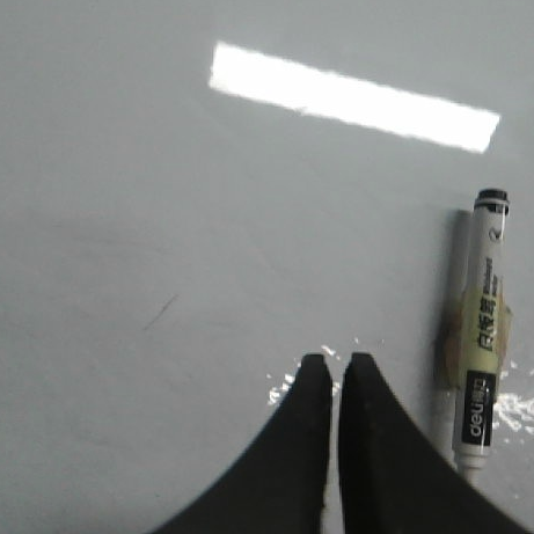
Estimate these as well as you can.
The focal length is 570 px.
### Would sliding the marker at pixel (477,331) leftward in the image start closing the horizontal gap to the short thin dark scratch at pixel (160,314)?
Yes

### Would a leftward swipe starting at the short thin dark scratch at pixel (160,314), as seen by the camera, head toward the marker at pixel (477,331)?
No

